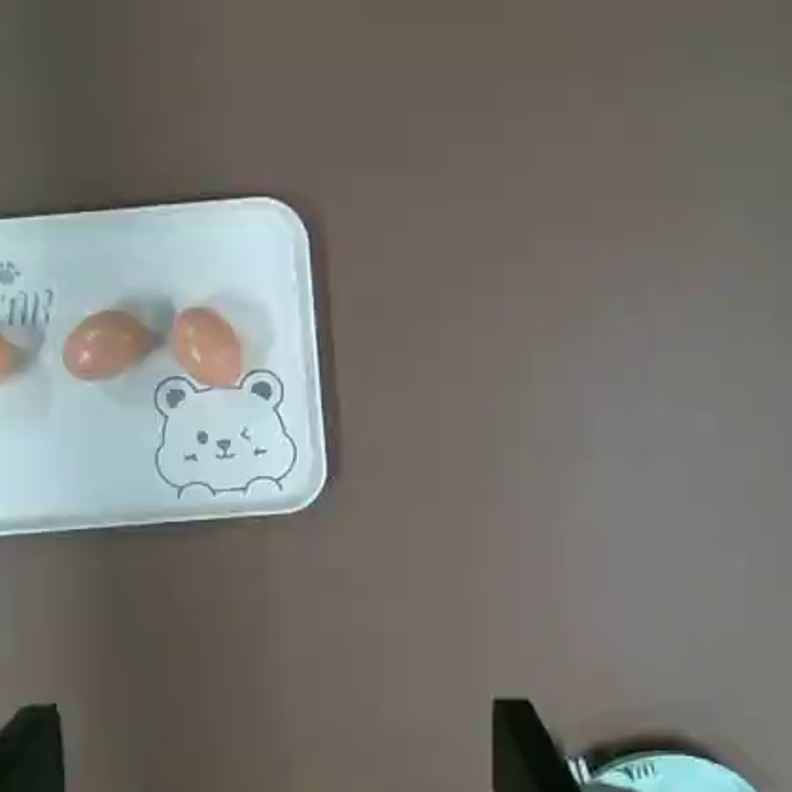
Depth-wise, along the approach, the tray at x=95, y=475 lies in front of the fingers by 37.9cm.
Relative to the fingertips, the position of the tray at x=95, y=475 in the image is higher.
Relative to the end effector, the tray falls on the left.
